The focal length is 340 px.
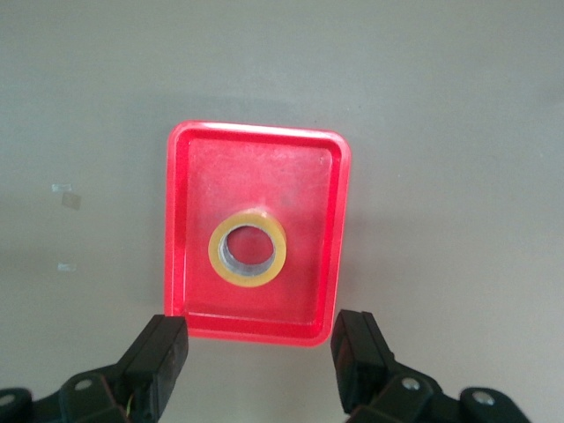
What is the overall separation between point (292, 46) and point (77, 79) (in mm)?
326

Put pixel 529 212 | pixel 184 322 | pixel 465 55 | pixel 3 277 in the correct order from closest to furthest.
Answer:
1. pixel 184 322
2. pixel 465 55
3. pixel 529 212
4. pixel 3 277

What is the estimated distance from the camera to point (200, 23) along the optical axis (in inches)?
19.29

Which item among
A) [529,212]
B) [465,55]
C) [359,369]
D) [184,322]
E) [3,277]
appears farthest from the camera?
[3,277]

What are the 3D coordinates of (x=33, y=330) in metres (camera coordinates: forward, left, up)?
(0.579, 0.430, -0.201)

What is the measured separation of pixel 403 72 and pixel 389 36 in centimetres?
5.4

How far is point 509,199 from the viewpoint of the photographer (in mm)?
514

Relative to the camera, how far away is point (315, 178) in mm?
518

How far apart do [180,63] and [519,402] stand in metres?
0.772

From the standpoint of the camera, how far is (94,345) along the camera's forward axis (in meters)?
0.580

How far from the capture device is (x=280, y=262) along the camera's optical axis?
0.493 m

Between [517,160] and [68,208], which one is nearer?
[517,160]

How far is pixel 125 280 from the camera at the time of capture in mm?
559

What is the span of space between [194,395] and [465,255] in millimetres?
510

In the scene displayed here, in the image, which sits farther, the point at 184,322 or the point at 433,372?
the point at 433,372

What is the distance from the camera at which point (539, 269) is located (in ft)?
1.738

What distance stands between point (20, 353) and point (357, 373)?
2.193 feet

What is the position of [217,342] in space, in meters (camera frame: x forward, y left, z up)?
(0.571, 0.112, -0.217)

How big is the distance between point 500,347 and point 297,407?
1.160 ft

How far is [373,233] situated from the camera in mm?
531

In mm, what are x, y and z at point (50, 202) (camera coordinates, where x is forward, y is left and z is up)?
(541, 374, 17)

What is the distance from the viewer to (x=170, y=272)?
1.718ft
